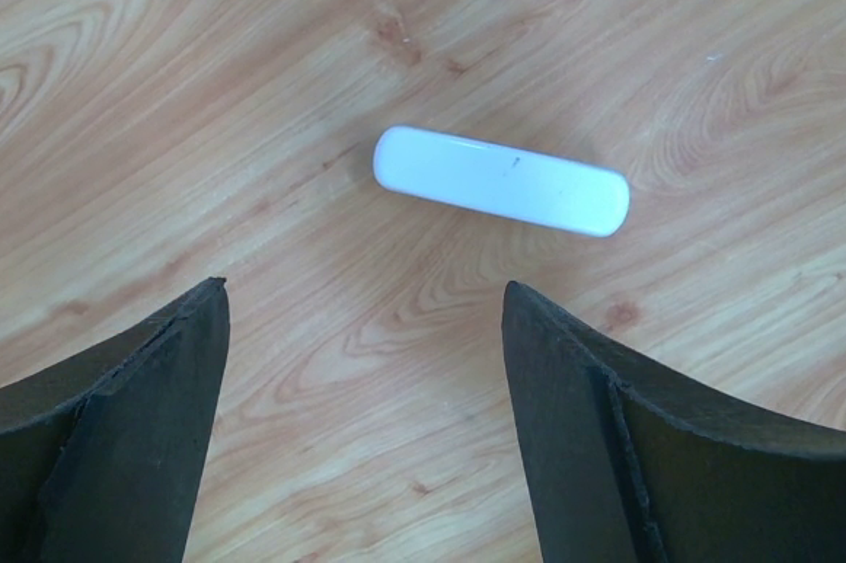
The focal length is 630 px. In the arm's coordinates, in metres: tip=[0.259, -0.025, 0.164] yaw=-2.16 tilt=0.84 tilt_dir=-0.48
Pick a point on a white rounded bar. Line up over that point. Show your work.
White rounded bar: at (514, 184)
Spot straight below the gripper: (402, 237)
Error right in the picture ≈ 0.048 m
Error up in the picture ≈ 0.027 m
Picture right, in the arm's axes = (cos(yaw), sin(yaw)) = (cos(-2.16), sin(-2.16)) = (-0.556, -0.831)
Picture up, in the arm's axes = (-sin(yaw), cos(yaw)) = (0.831, -0.556)
Move = error right * picture right + error up * picture up = 0.048 * (-0.556, -0.831) + 0.027 * (0.831, -0.556) = (-0.004, -0.055) m
Goal = tip + move = (0.259, -0.025) + (-0.004, -0.055) = (0.255, -0.080) m
Distance to move = sqrt((-0.004)^2 + (-0.055)^2) = 0.055 m
Lined up before the move (within 0.02 m)? 0.055 >= 0.02, so no
